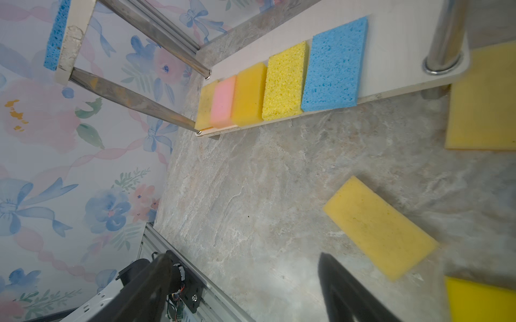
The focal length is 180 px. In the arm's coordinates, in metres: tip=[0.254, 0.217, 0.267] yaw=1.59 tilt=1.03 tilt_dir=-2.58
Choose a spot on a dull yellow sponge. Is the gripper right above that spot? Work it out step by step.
Dull yellow sponge: at (250, 86)
Spot straight below the gripper: (351, 241)
Gap right in the image: about -0.108 m
Gap up in the image: about 0.273 m
Image right, in the arm's axes = (cos(yaw), sin(yaw)) = (cos(1.59), sin(1.59)) = (-0.019, 1.000)
Image up, in the arm's axes = (-sin(yaw), cos(yaw)) = (-1.000, -0.019)
Move = gap right * image right + gap up * image up = -0.108 * (-0.019, 1.000) + 0.273 * (-1.000, -0.019) = (-0.271, -0.113) m
Goal = tip + move = (0.254, 0.217) + (-0.271, -0.113) = (-0.017, 0.104) m
Length of the move = sqrt((-0.271)^2 + (-0.113)^2) = 0.294 m
Lined up (within 0.02 m)? 0.294 >= 0.02, so no
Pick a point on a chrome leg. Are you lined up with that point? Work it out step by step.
Chrome leg: at (108, 90)
Spot straight below the gripper: (351, 241)
Gap right in the image: about -0.307 m
Gap up in the image: about 0.258 m
Image right, in the arm's axes = (cos(yaw), sin(yaw)) = (cos(1.59), sin(1.59)) = (-0.019, 1.000)
Image up, in the arm's axes = (-sin(yaw), cos(yaw)) = (-1.000, -0.019)
Move = gap right * image right + gap up * image up = -0.307 * (-0.019, 1.000) + 0.258 * (-1.000, -0.019) = (-0.252, -0.312) m
Goal = tip + move = (0.254, 0.217) + (-0.252, -0.312) = (0.002, -0.095) m
Length of the move = sqrt((-0.252)^2 + (-0.312)^2) = 0.401 m
Lined up (within 0.02 m)? 0.401 >= 0.02, so no
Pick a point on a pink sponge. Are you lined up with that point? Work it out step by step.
Pink sponge: at (221, 121)
Spot straight below the gripper: (351, 241)
Gap right in the image: about -0.195 m
Gap up in the image: about 0.235 m
Image right, in the arm's axes = (cos(yaw), sin(yaw)) = (cos(1.59), sin(1.59)) = (-0.019, 1.000)
Image up, in the arm's axes = (-sin(yaw), cos(yaw)) = (-1.000, -0.019)
Move = gap right * image right + gap up * image up = -0.195 * (-0.019, 1.000) + 0.235 * (-1.000, -0.019) = (-0.231, -0.199) m
Goal = tip + move = (0.254, 0.217) + (-0.231, -0.199) = (0.023, 0.018) m
Length of the move = sqrt((-0.231)^2 + (-0.199)^2) = 0.305 m
Lined up (within 0.02 m)? 0.305 >= 0.02, so no
